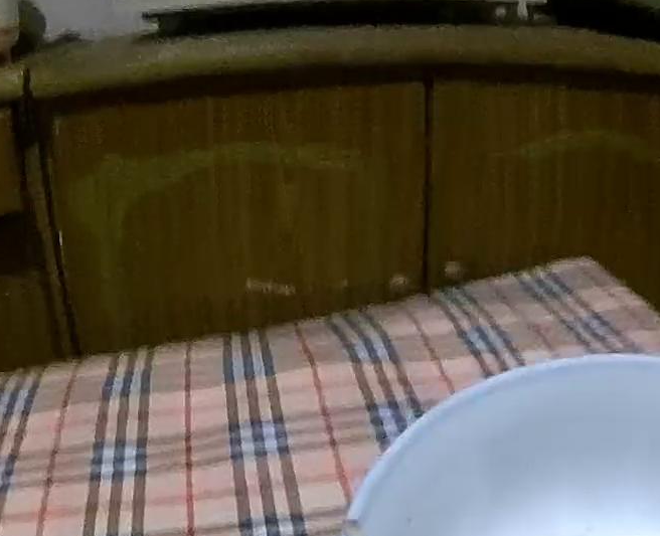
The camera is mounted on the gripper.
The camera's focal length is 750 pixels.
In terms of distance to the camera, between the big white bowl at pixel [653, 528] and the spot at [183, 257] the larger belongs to the spot at [183, 257].
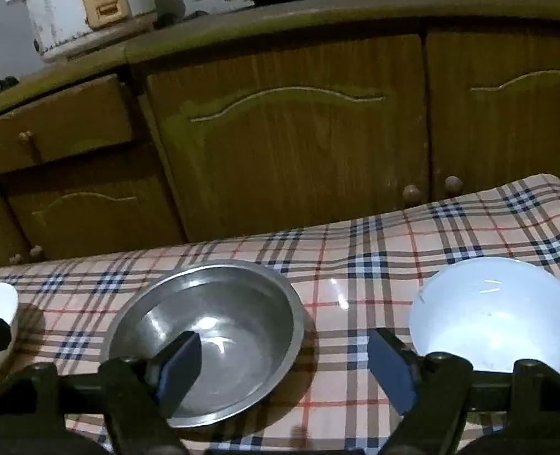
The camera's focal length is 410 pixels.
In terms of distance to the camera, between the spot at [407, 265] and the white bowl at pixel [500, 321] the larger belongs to the spot at [407, 265].
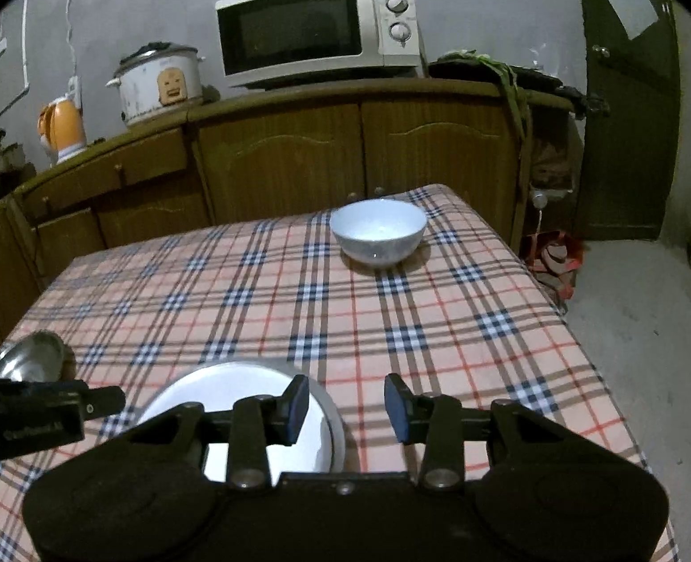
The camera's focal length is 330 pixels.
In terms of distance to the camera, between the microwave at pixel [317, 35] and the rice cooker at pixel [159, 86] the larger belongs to the rice cooker.
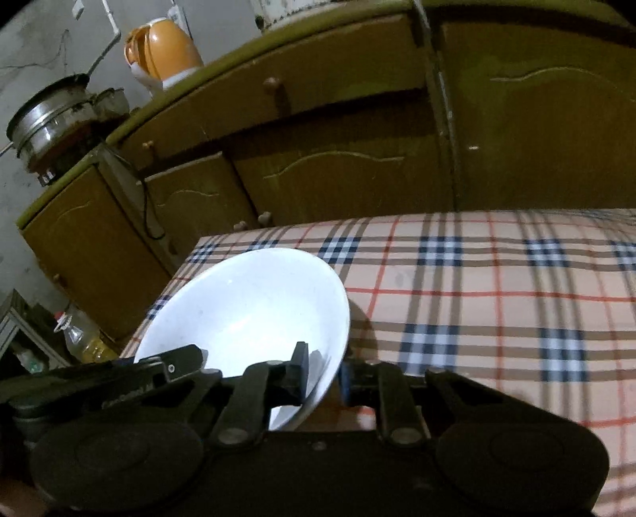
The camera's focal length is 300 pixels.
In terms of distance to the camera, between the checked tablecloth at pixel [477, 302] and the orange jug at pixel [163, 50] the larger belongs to the orange jug.
